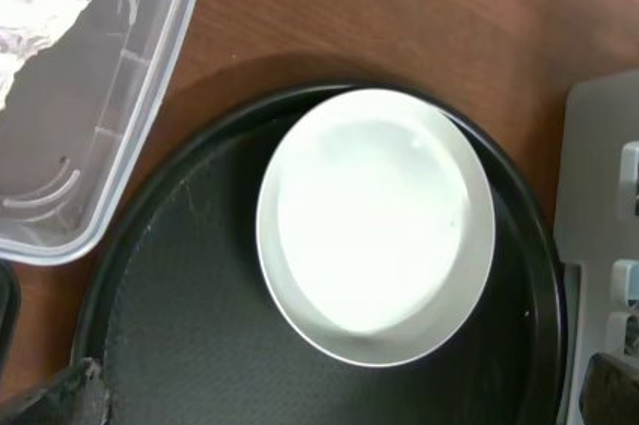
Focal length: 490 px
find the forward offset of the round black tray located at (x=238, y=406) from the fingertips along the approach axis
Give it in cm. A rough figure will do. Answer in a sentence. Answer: The along-axis distance from the fingertips to the round black tray located at (x=238, y=406) works out to 15 centimeters.
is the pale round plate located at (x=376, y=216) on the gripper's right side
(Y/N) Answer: Y
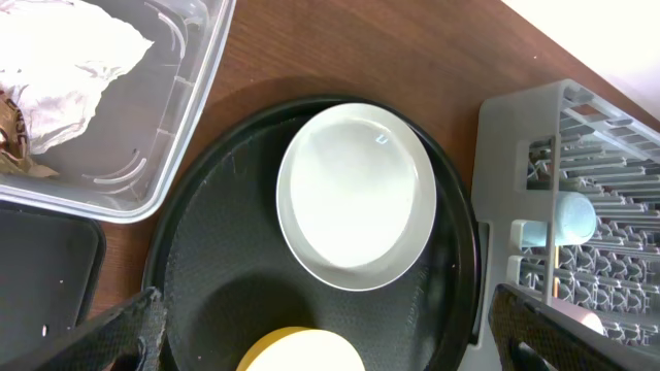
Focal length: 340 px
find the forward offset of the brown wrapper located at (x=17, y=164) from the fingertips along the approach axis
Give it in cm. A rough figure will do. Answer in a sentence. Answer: The along-axis distance from the fingertips to the brown wrapper located at (x=17, y=164) works out to 11 centimeters.
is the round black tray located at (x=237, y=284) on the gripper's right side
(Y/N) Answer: N
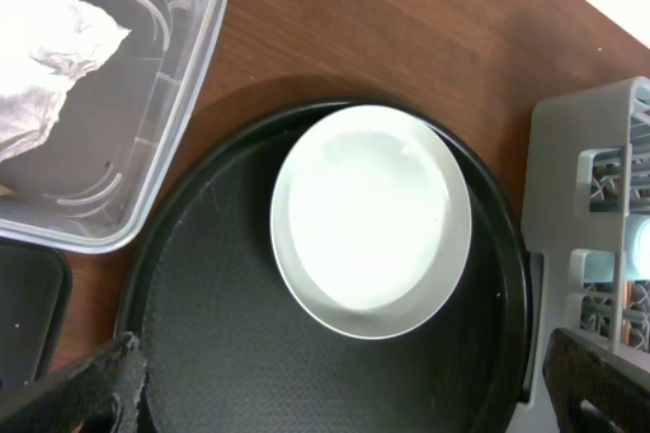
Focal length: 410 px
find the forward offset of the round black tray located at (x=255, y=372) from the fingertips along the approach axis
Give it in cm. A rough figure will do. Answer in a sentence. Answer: The along-axis distance from the fingertips to the round black tray located at (x=255, y=372) works out to 15 centimeters.
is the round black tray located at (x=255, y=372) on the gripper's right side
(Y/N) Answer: N
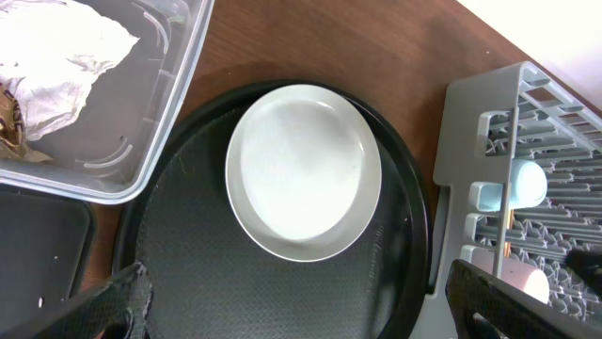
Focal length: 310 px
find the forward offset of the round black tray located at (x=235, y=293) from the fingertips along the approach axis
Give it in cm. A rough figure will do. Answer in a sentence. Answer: The along-axis distance from the fingertips to the round black tray located at (x=235, y=293) works out to 15 centimeters.
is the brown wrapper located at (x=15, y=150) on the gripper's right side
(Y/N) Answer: N
